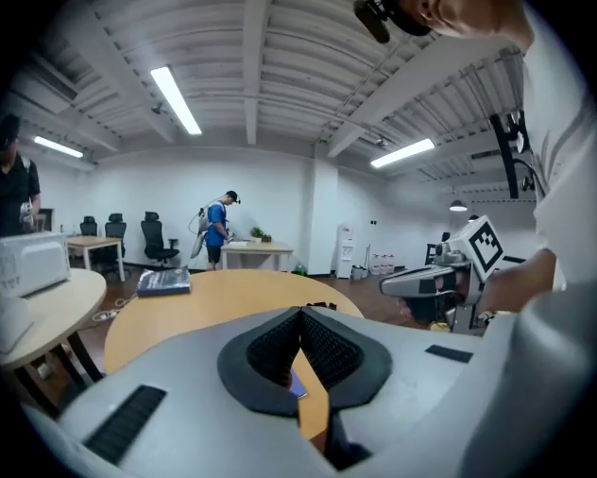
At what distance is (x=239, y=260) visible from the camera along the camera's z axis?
8.924ft

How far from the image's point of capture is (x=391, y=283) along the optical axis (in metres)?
0.179

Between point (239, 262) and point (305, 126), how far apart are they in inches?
116.17

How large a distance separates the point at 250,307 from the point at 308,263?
2431 millimetres

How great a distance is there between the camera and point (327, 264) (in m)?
3.069

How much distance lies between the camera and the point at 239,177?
8.436ft

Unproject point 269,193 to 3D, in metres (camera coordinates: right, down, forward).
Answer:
(-0.583, -0.929, 2.773)

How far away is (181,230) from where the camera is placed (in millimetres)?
2372

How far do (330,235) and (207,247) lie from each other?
2319mm

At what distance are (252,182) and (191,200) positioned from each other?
50.44 inches

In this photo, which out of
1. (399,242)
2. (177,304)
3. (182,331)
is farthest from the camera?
(399,242)

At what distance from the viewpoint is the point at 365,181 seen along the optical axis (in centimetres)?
337.9

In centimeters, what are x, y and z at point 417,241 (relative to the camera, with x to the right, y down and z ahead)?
(424.8, 8.8, 419.6)

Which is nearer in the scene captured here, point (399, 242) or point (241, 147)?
point (241, 147)

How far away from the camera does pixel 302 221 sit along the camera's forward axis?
3038mm

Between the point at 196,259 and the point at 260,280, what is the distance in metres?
2.474

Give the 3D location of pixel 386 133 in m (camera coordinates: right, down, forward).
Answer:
(1.669, -1.997, 2.069)

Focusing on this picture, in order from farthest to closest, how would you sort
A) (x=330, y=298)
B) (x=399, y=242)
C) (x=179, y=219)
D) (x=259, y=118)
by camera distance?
(x=399, y=242), (x=179, y=219), (x=259, y=118), (x=330, y=298)

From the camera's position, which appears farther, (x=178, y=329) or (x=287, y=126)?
(x=287, y=126)

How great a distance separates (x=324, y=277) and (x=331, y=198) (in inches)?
68.00

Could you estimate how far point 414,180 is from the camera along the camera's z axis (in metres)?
3.890

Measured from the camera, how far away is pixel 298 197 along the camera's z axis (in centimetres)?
295.2

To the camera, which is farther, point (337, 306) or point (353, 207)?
point (353, 207)
